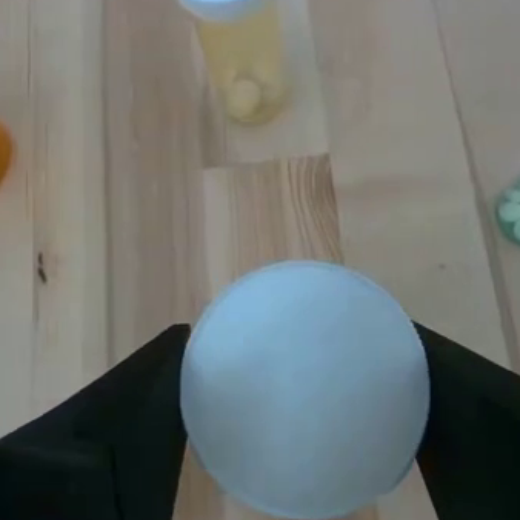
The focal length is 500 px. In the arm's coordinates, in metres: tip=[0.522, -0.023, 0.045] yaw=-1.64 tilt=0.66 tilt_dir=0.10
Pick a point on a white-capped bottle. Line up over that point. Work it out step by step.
White-capped bottle: at (305, 391)
Going straight down, the gripper lands at: (290, 345)
Gap right in the picture: about 0.004 m
Gap up in the picture: about -0.011 m
Picture right, in the arm's axes = (cos(yaw), sin(yaw)) = (cos(-1.64), sin(-1.64)) = (-0.069, -0.998)
Picture up, in the arm's axes = (-sin(yaw), cos(yaw)) = (0.998, -0.069)
Move = gap right * picture right + gap up * picture up = 0.004 * (-0.069, -0.998) + (-0.011) * (0.998, -0.069) = (-0.011, -0.003) m
Target = tip + move = (0.522, -0.023) + (-0.011, -0.003) = (0.511, -0.026) m
Distance to move = sqrt((-0.011)^2 + (-0.003)^2) = 0.011 m
Lined up before moving (within 0.02 m)? 0.011 < 0.02, so yes
